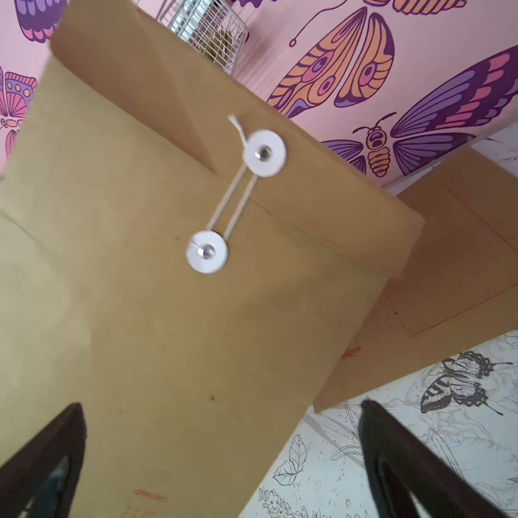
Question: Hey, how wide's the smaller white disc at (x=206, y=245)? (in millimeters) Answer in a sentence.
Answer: For the smaller white disc at (x=206, y=245), the width is 24 mm.

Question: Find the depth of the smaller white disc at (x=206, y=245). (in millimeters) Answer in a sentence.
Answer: The estimated depth of the smaller white disc at (x=206, y=245) from the camera is 166 mm.

